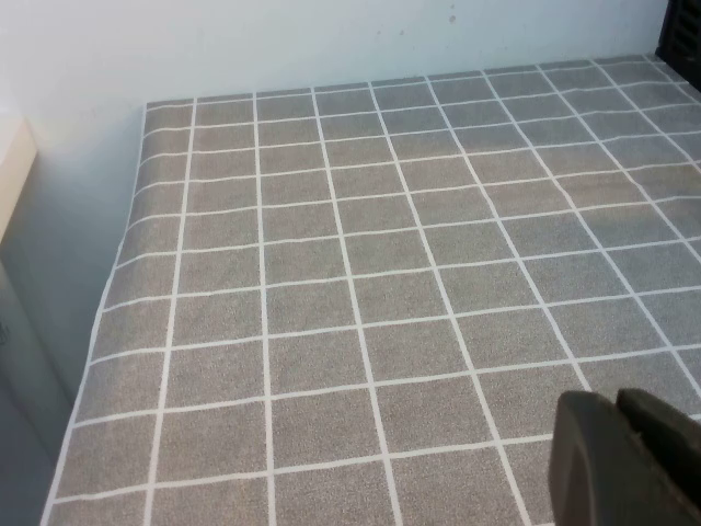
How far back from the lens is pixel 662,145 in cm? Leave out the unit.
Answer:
47.8
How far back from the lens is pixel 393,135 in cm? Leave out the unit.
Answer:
50.5
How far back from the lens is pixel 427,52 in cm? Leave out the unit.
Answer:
57.0
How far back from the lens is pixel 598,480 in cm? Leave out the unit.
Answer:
8.1
